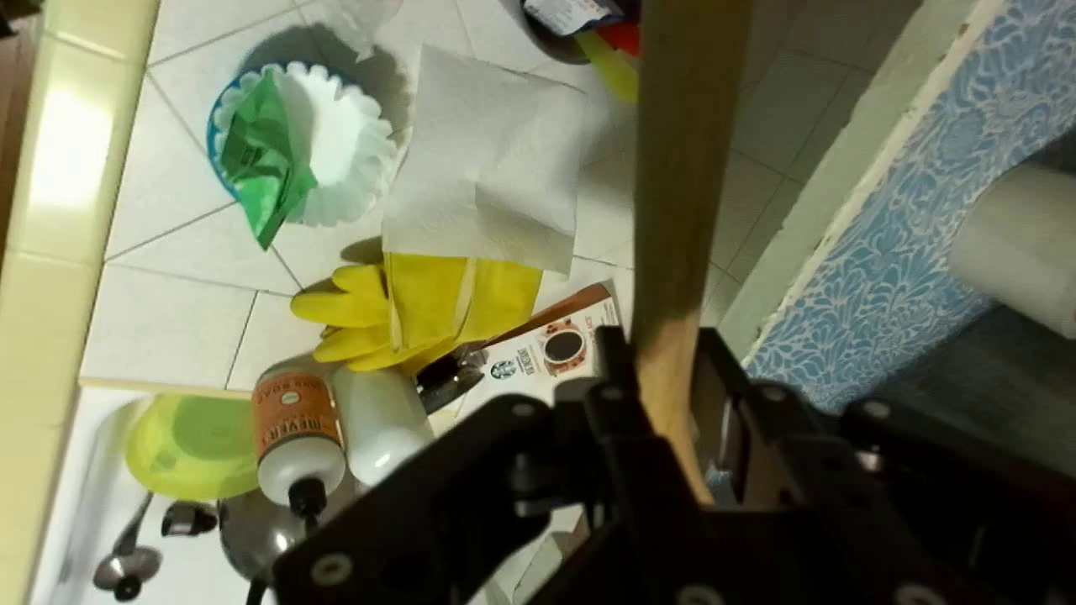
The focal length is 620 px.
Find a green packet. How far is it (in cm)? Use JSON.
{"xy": [271, 177], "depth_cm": 39.4}
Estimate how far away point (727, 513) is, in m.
0.095
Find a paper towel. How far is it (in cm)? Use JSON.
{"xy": [483, 190], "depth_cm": 55.4}
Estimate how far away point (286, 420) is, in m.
0.514
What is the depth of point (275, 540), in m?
0.777
